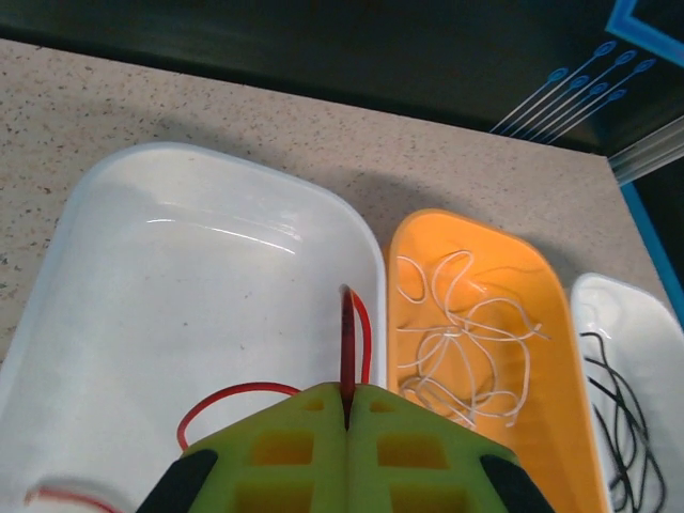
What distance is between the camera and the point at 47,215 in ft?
0.759

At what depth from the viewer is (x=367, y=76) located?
363mm

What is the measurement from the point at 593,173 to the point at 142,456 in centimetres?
60.2

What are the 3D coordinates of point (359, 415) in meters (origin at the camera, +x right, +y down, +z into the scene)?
(0.003, 0.029, 0.075)

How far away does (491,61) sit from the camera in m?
0.377

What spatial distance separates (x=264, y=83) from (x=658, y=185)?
583mm

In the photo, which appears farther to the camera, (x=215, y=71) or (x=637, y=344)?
(x=637, y=344)

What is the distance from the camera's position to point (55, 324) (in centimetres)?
17.9

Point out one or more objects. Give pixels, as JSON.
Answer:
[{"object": "red cable", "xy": [348, 331]}]

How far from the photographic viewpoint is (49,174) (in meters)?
0.240

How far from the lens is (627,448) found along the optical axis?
0.378 meters

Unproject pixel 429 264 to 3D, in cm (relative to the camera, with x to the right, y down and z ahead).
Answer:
(7.1, 0.7, 33.8)

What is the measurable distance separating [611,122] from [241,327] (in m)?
0.531

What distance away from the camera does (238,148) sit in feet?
1.009

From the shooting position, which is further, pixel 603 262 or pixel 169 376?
pixel 603 262

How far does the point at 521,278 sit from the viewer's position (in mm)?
336

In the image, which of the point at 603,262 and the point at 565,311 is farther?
the point at 603,262

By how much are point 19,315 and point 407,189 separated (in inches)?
11.52
